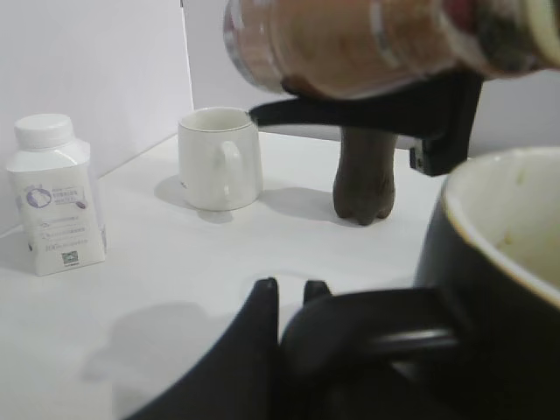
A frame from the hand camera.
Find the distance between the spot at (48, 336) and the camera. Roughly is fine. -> About 12in.
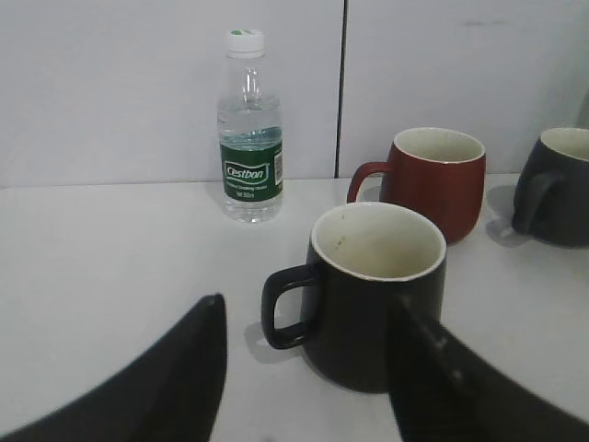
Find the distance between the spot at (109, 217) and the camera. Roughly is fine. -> About 18in.
